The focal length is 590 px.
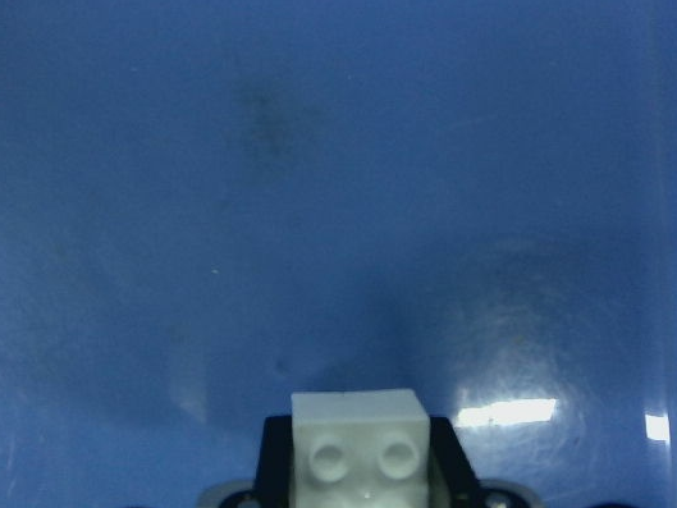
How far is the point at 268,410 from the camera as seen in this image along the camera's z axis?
163 millimetres

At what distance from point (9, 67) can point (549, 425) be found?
0.175 metres

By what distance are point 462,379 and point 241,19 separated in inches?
4.48

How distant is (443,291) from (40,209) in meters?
0.110

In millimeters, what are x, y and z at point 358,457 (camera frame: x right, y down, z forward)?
(5, 49, 144)

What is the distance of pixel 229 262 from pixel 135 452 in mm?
58

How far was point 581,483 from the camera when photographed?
0.564 ft

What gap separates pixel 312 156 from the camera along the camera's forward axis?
158 millimetres

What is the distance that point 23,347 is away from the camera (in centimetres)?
15.7

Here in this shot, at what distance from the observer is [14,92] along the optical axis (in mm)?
151

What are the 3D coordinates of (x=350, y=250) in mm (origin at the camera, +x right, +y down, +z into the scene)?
(3, -1, 161)

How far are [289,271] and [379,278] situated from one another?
0.024 m

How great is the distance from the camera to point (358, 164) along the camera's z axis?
15.9 centimetres

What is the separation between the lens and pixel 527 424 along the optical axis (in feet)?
0.554

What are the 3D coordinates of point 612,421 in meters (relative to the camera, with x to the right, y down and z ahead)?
(0.077, 0.047, 0.171)

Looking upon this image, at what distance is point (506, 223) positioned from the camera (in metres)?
0.163

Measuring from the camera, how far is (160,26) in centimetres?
15.2

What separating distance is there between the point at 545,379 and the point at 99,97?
14.3 cm
